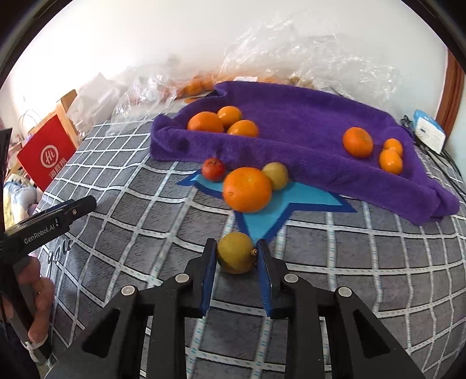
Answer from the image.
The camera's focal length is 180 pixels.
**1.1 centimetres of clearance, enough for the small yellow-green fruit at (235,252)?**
No

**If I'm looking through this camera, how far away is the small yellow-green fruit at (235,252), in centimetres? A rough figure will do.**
~10 centimetres

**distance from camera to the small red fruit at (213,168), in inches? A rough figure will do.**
~7 inches

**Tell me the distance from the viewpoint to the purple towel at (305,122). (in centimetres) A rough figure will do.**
~24 centimetres

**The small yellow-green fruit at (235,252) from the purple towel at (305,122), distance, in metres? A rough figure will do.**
~0.22 metres

